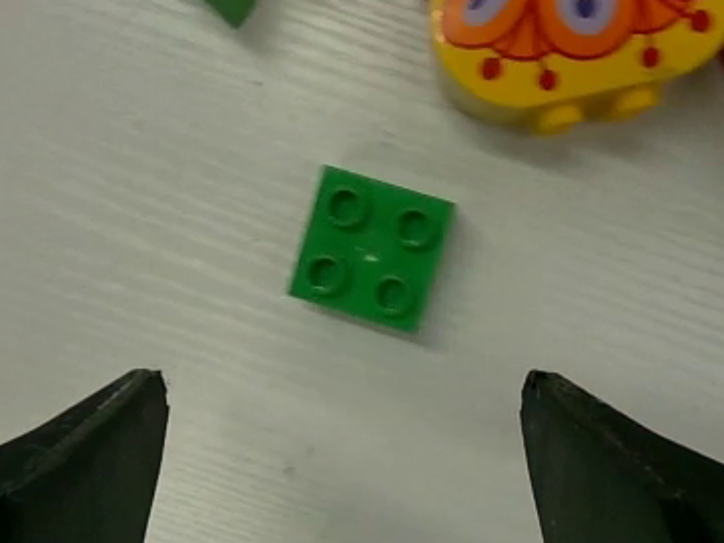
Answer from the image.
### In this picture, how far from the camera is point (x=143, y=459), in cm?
about 13.5 cm

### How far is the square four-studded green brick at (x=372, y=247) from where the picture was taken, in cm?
about 17.9 cm

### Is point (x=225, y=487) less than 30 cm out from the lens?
yes

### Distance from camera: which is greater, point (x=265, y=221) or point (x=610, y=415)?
point (x=265, y=221)

